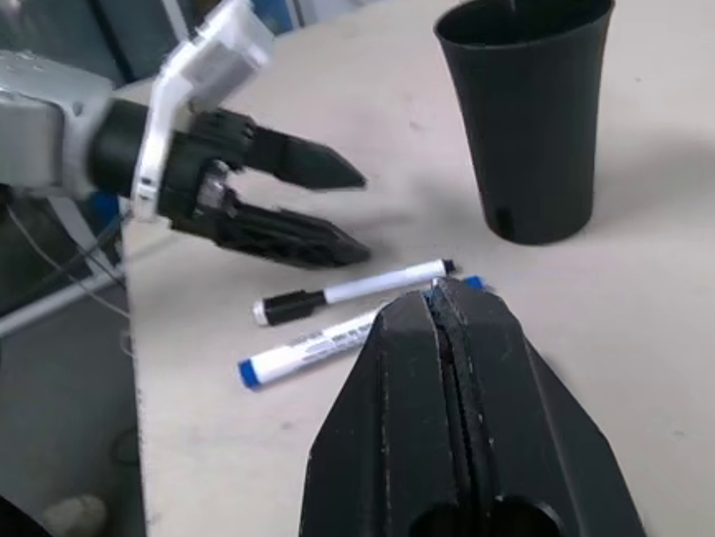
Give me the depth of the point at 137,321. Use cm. approximately 39.3 centimetres
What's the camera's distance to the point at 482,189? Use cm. approximately 35.7 centimetres
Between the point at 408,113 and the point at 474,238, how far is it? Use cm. approximately 18.2 centimetres
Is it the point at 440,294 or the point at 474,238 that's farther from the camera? the point at 474,238
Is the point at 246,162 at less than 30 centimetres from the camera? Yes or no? no
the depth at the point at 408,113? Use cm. approximately 51.8 centimetres
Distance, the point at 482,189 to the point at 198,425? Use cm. approximately 19.2 centimetres
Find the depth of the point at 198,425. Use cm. approximately 31.4 centimetres
